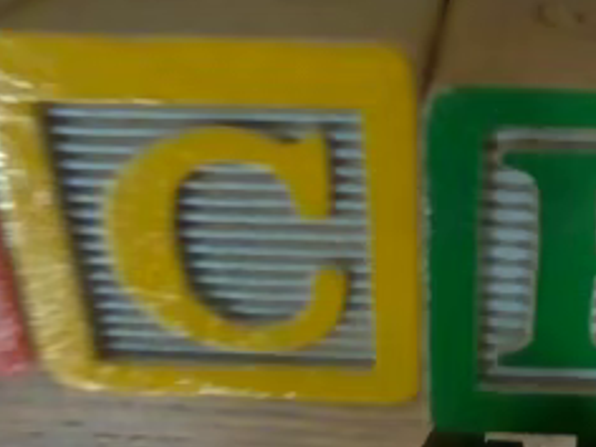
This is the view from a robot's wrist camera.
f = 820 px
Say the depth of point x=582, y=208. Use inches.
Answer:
2.1 inches
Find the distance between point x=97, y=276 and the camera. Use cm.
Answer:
6.6 centimeters
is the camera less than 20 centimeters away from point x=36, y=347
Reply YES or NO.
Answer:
YES
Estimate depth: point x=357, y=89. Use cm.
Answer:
5.3 centimeters
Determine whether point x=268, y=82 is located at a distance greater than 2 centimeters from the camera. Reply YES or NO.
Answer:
YES
